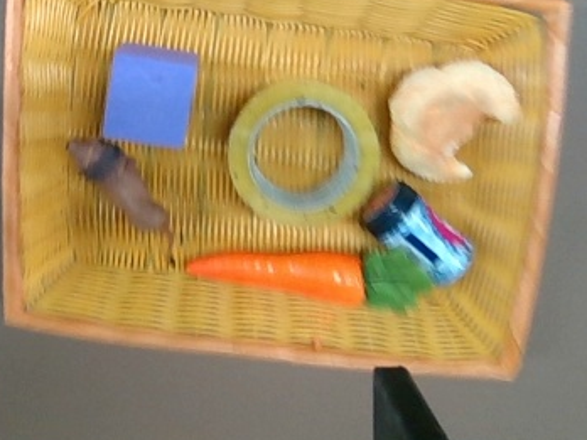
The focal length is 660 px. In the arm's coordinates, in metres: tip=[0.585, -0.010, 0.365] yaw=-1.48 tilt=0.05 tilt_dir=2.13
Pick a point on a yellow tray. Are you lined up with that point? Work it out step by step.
Yellow tray: pixel (85, 277)
Going straight down, the gripper lands at: (227, 152)
Error right in the image ≈ -0.114 m
Error up in the image ≈ -0.096 m
Image right, in the arm's axes = (cos(yaw), sin(yaw)) = (cos(-1.48), sin(-1.48)) = (0.091, -0.996)
Image up, in the arm's axes = (-sin(yaw), cos(yaw)) = (0.996, 0.091)
Move = error right · image right + error up · image up = -0.114 · (0.091, -0.996) + (-0.096) · (0.996, 0.091) = (-0.106, 0.105) m
New position = tip + move = (0.585, -0.010) + (-0.106, 0.105) = (0.479, 0.095) m
Distance to move = √((-0.106)² + 0.105²) = 0.149 m
Lined up (within 0.02 m)? 0.149 ≥ 0.02, so no
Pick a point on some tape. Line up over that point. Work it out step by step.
Tape: pixel (341, 196)
Going straight down, the gripper lands at: (227, 152)
Error right in the image ≈ 0.088 m
Error up in the image ≈ -0.032 m
Image right, in the arm's axes = (cos(yaw), sin(yaw)) = (cos(-1.48), sin(-1.48)) = (0.091, -0.996)
Image up, in the arm's axes = (-sin(yaw), cos(yaw)) = (0.996, 0.091)
Move = error right · image right + error up · image up = 0.088 · (0.091, -0.996) + (-0.032) · (0.996, 0.091) = (-0.024, -0.091) m
New position = tip + move = (0.585, -0.010) + (-0.024, -0.091) = (0.561, -0.101) m
Distance to move = √((-0.024)² + (-0.091)²) = 0.094 m
Lined up before the move (within 0.02 m)? 0.094 ≥ 0.02, so no
